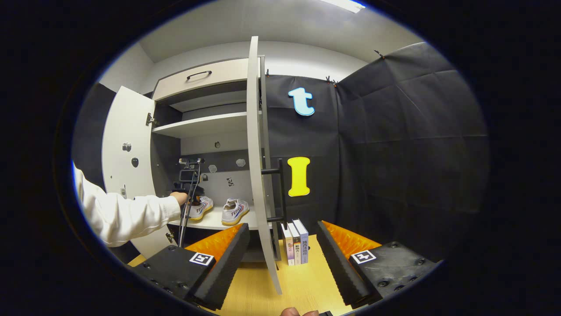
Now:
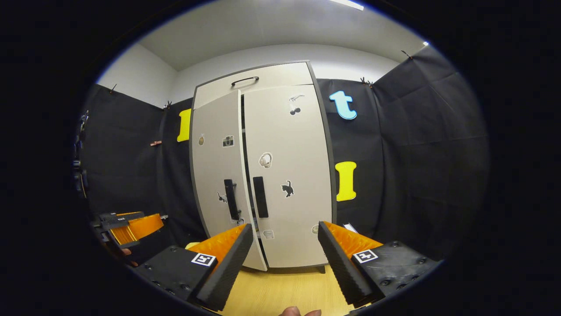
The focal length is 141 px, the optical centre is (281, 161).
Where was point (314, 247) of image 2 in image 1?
hidden
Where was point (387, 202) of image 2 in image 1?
[343, 198]
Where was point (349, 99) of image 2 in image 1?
[309, 96]
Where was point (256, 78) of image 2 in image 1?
[209, 72]
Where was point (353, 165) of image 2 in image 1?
[306, 160]
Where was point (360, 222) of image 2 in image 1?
[316, 218]
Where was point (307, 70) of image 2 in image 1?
[259, 65]
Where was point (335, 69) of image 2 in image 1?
[301, 67]
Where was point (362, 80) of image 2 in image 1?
[327, 78]
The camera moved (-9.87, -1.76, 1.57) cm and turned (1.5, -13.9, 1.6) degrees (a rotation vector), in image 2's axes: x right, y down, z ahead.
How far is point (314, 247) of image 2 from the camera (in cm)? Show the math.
Match in image 1: hidden, so can't triangulate
Estimated depth ≈ 42.1 cm
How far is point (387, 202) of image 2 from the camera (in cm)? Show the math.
Match in image 1: (343, 198)
Lens distortion: too large to triangulate
Estimated depth ≈ 84.7 cm
